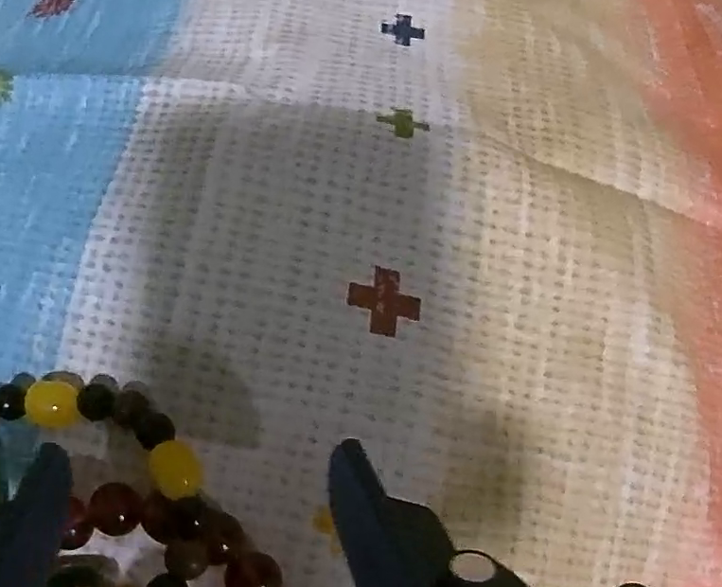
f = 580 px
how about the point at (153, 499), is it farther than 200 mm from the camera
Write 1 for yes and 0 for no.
0
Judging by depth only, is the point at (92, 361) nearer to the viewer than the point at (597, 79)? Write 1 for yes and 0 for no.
1
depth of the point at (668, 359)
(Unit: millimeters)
approximately 169 mm
